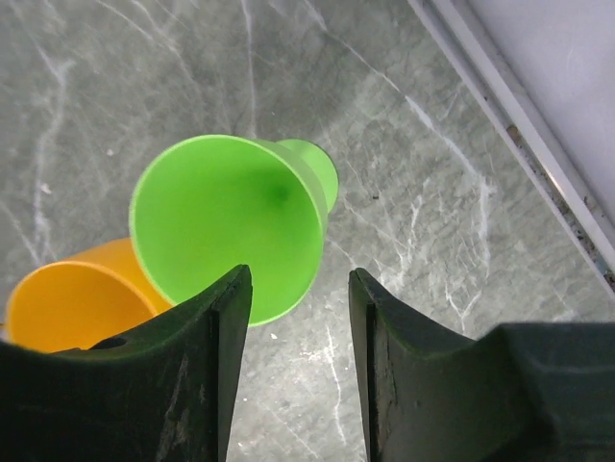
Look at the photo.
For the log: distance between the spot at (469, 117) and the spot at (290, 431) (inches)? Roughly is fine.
13 inches
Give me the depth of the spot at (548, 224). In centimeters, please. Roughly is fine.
30 centimeters
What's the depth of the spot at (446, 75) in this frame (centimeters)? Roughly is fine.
28 centimeters
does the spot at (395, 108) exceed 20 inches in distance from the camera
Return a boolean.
False
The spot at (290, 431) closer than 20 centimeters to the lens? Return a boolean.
False
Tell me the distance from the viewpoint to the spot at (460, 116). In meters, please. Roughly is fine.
0.29 meters
